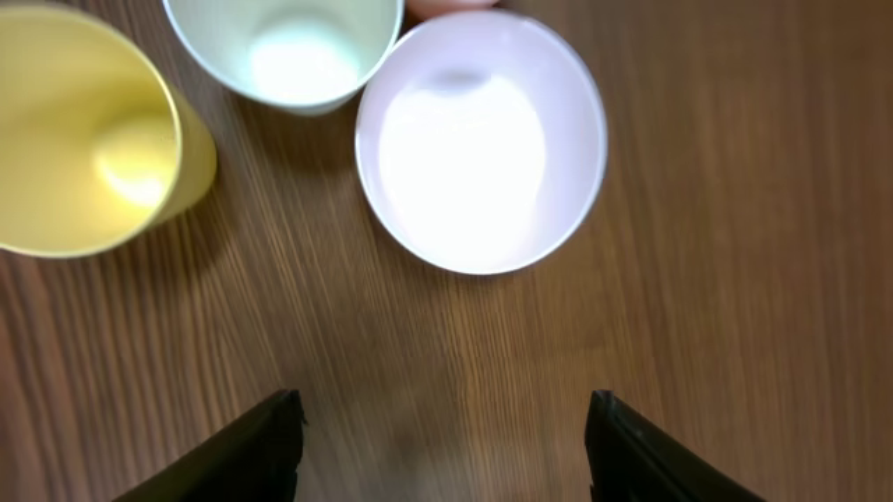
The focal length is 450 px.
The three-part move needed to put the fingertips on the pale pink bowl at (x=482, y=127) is 2 centimetres to the right, 2 centimetres up and 19 centimetres forward.
